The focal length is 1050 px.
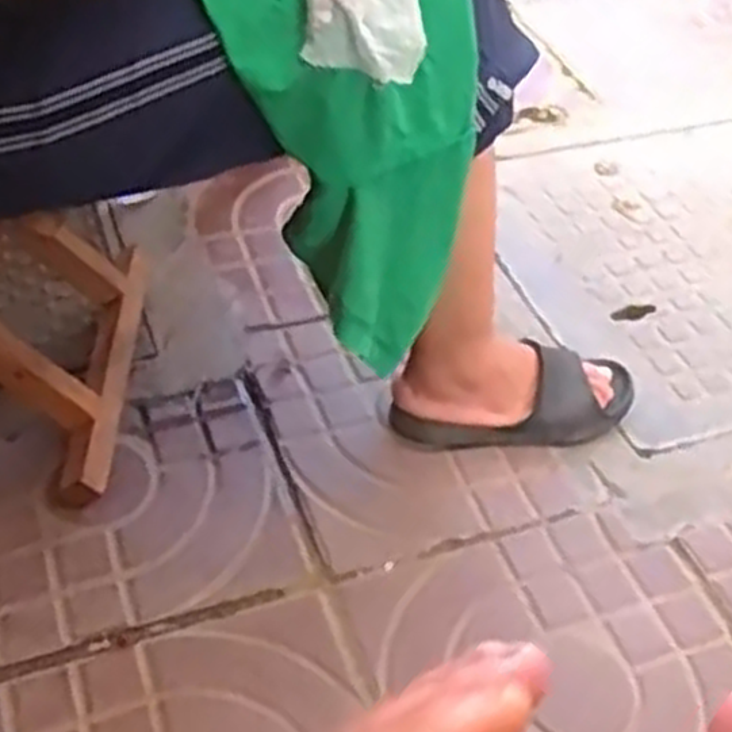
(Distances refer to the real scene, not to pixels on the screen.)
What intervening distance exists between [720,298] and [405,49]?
0.64 m

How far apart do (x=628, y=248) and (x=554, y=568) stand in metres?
0.47

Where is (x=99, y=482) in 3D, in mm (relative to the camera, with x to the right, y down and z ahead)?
(-228, 99, 910)

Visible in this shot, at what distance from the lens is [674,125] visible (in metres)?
1.41

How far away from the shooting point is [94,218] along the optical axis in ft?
3.96

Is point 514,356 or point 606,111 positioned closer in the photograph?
point 514,356

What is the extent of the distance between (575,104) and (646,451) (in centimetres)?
61.3

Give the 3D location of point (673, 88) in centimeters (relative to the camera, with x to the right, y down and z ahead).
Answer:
(44.0, -39.7, 147.1)

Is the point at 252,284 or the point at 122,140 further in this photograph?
the point at 252,284

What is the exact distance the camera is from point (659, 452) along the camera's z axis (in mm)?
1019

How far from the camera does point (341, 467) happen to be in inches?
38.30

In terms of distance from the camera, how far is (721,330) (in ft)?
3.77

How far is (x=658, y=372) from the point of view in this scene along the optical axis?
1094mm

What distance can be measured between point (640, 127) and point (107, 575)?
937mm

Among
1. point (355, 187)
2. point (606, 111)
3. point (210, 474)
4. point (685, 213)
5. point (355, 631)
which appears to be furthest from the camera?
point (606, 111)

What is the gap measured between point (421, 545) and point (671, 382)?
0.35m

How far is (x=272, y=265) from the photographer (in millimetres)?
1154

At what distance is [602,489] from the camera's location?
980 mm

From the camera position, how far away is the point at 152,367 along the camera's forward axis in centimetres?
102.4

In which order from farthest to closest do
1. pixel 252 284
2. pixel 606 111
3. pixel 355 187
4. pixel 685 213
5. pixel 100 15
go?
1. pixel 606 111
2. pixel 685 213
3. pixel 252 284
4. pixel 355 187
5. pixel 100 15

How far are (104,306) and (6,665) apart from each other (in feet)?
1.25

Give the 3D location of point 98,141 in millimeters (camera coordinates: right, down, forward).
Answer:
(-170, -143, 664)

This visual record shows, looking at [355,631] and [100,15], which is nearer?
[100,15]
